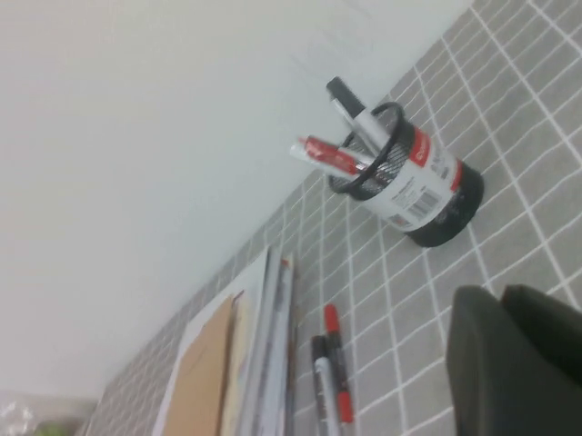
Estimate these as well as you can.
Operator: I'd like to know the distance between the pen @ (x=337, y=363) and the holder @ (x=414, y=186). I need it in cm. Round it.
Robot: 18 cm.
Operator: which one is more distant the surface at (x=18, y=242) or the holder @ (x=414, y=186)
Robot: The surface at (x=18, y=242).
Operator: Which of these is closer to the viewer: the surface at (x=190, y=59) or the pen @ (x=337, y=363)?
Robot: The pen @ (x=337, y=363).
Operator: Order the surface at (x=245, y=351) and the surface at (x=285, y=50) by distance to the camera: which is closest?
Robot: The surface at (x=245, y=351).
Operator: Which object lies further away from the lens, the surface at (x=152, y=299) or the surface at (x=222, y=84)?
Robot: The surface at (x=152, y=299).
Operator: Estimate the distance between the camera and the surface at (x=242, y=50). I need it in cm. Round it.
Robot: 77 cm.
Operator: How long would a straight line from the surface at (x=190, y=59) to the surface at (x=285, y=50) be in cm? Round it.
Robot: 13 cm.
